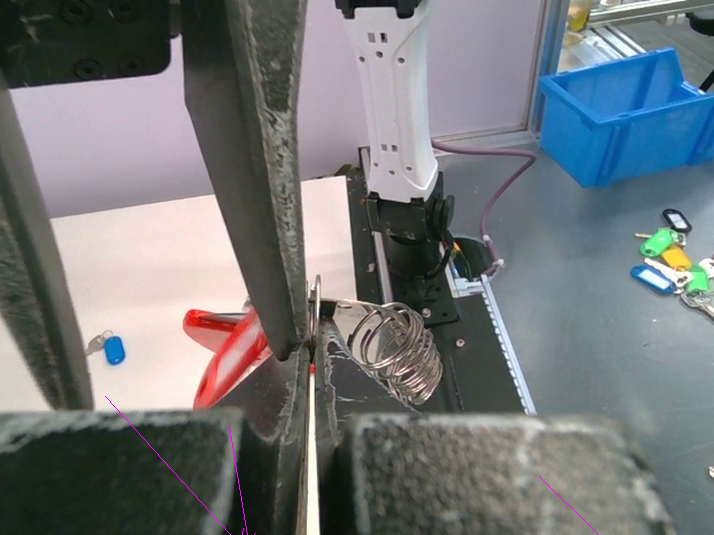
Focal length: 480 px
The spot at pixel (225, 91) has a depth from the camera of 0.081 m.
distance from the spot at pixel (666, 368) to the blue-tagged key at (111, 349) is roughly 0.624 m
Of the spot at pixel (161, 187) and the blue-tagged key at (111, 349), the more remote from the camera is the spot at pixel (161, 187).
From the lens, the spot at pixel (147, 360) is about 0.572 m away.
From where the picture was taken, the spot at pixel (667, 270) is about 0.581 m away.
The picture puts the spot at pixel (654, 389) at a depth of 0.483 m.
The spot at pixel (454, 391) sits 0.501 m from the camera.
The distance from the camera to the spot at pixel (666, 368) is 0.497 m.
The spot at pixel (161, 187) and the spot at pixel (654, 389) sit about 0.803 m from each other.
